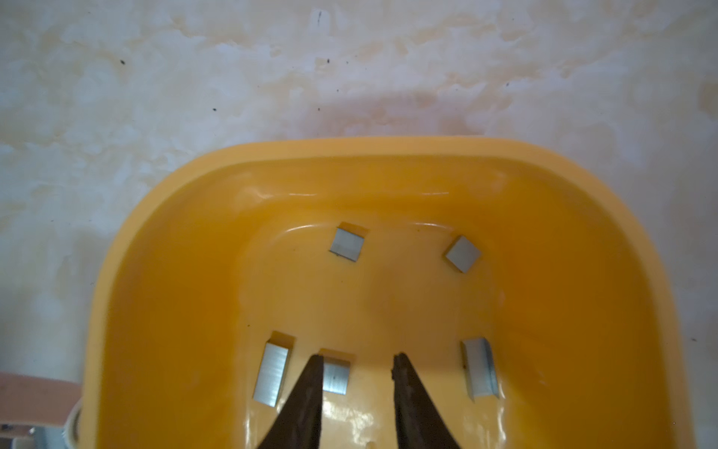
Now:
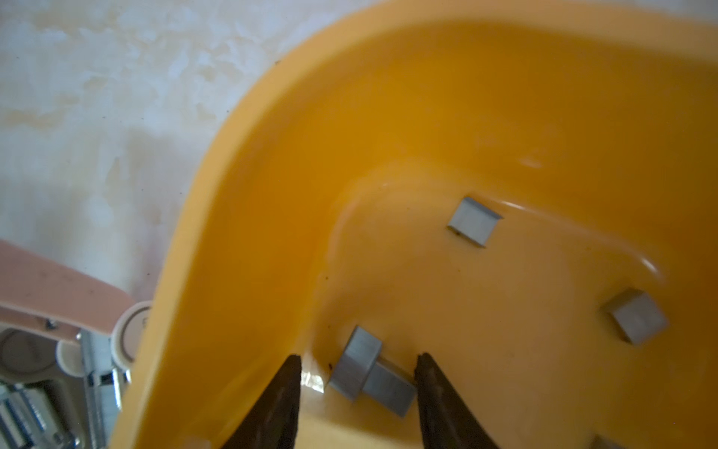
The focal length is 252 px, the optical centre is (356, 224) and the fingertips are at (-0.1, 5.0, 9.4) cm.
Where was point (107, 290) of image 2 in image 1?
[58, 386]
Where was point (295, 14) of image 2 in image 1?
[222, 131]
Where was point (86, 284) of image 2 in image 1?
[40, 385]
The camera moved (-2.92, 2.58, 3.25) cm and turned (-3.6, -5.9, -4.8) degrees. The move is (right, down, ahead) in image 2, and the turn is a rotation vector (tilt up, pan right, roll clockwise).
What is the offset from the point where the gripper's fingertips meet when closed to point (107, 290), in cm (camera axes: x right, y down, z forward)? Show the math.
Same point in image 1: (58, 386)
Lens distortion: small, but non-square pixels can throw off triangulation
Depth ≈ 9.6 cm
Right of the camera ≈ -9.6 cm
Down from the camera ≈ 2.3 cm
From the fingertips = (right, down, depth) - fingertips = (-9.6, 2.3, 9.6) - (-0.1, 5.0, 9.4) = (-9.5, -2.7, 0.2) cm
If I closed now, would that point be between the fingertips? no
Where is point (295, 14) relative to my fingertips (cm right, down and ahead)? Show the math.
Same point in image 1: (222, 131)
Lens distortion: small
Without the rotation = (222, 131) rotated by (3.6, 5.9, 4.8) degrees = (259, 108)
Disparity in y = 108 - 14 = 94 px
Pixels from centre = 108 - 224 = -116 px
Depth = (focal length * move down - pixels from centre * move ahead) / disparity = (252 * 2.58 - (-116) * 3.25) / 94 = (650.16 - (-377)) / 94 = 1027.16 / 94 = 10.9 cm
Right of the camera ≈ -2.7 cm
Down from the camera ≈ -8.5 cm
From the fingertips = (right, down, depth) - fingertips = (-2.7, -8.5, 10.9) - (-0.1, 5.0, 9.4) = (-2.6, -13.5, 1.5) cm
If I closed now, would that point be between the fingertips? no
